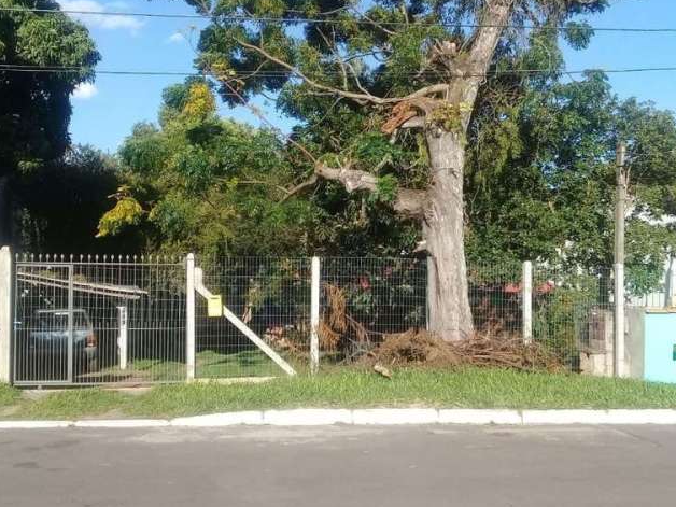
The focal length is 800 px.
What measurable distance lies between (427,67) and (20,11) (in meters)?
7.67

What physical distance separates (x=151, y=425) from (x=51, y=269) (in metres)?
4.45

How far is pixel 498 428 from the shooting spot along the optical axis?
9.94 meters

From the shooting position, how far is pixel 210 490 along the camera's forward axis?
6.88 meters

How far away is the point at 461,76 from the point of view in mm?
14102

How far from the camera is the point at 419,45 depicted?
1413cm

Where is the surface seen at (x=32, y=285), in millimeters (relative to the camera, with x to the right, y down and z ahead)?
(-4784, 506, 12576)

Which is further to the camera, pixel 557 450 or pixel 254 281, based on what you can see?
pixel 254 281

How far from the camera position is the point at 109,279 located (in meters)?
12.6

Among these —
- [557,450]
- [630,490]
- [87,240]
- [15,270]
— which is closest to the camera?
[630,490]

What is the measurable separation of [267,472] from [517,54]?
1065cm

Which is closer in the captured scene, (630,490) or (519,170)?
(630,490)

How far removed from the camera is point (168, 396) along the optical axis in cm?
1117

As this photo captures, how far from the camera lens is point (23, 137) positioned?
17001 millimetres

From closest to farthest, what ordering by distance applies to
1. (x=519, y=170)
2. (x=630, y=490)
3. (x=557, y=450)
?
(x=630, y=490), (x=557, y=450), (x=519, y=170)

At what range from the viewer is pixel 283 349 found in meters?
13.0

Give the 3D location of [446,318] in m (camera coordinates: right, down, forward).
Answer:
(1.78, 1.06, 13.18)

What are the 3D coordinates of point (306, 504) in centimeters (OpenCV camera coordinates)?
(-25, 201, 642)

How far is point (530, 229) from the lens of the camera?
15810 mm

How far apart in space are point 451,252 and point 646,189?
19.8ft

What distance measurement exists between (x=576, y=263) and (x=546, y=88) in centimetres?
354

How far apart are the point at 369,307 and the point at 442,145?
9.87 ft

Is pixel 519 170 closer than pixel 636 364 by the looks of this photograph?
No
